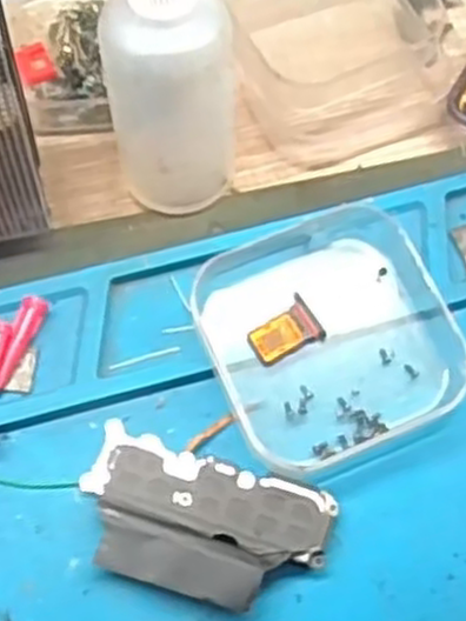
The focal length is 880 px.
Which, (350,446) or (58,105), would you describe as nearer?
(350,446)

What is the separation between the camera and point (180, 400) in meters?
0.239

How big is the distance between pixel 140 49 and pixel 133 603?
138 millimetres

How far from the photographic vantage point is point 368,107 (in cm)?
29.1

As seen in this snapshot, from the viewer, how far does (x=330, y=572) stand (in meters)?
0.217

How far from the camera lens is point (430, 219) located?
0.859 ft

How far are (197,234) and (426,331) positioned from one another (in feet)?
0.242

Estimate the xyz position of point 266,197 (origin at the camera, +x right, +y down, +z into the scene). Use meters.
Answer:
(0.010, -0.035, 0.273)

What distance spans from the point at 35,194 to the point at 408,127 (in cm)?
12.3

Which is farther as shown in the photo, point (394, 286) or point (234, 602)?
point (394, 286)

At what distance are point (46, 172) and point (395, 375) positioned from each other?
0.416ft

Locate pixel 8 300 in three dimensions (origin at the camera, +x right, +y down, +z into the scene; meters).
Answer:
(-0.062, -0.003, 0.243)

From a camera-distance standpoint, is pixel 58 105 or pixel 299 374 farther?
pixel 58 105

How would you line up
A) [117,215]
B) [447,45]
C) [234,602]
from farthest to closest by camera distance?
[447,45]
[117,215]
[234,602]

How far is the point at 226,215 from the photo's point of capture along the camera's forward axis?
0.269 metres

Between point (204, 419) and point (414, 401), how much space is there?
0.187ft

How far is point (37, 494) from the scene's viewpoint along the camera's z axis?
22.5 cm

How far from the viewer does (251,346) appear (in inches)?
9.41

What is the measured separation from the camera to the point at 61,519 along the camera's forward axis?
0.222 m

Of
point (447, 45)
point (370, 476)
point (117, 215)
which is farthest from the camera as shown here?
point (447, 45)

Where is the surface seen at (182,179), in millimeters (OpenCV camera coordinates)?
(-15, -38, 256)

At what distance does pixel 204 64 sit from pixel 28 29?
105 mm

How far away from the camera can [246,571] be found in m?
0.209
